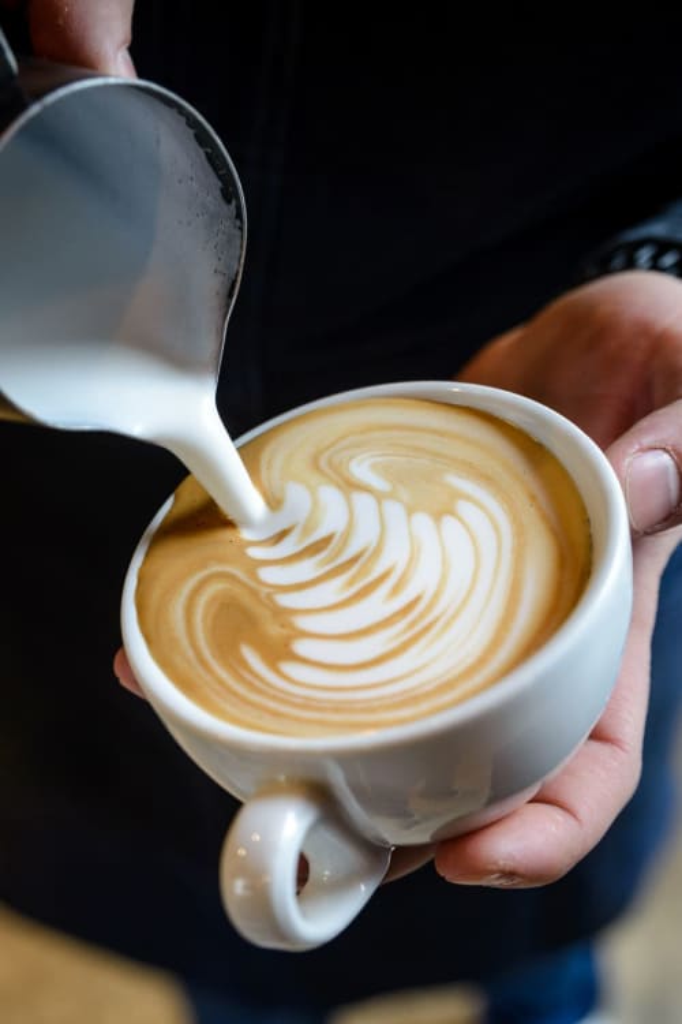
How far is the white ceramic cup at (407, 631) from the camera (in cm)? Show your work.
Edges: (343, 392), (340, 935)
Physical size ≈ 10.6 cm
Size in the image = √((343 - 340)² + (935 - 392)²) = 543 px
Focal length ≈ 2110 px
Depth = focal length × physical size / size in the image = 2110 × 10.6 / 543 = 41.2 cm
